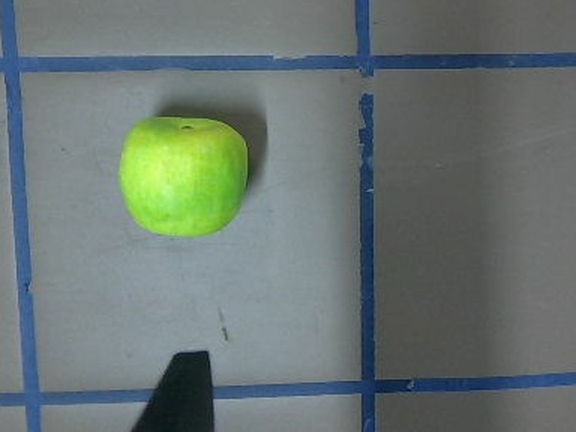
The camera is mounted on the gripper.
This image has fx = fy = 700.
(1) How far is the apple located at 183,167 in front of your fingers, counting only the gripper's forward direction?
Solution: 0.25 m
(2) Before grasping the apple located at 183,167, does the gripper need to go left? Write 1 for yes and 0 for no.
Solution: 1
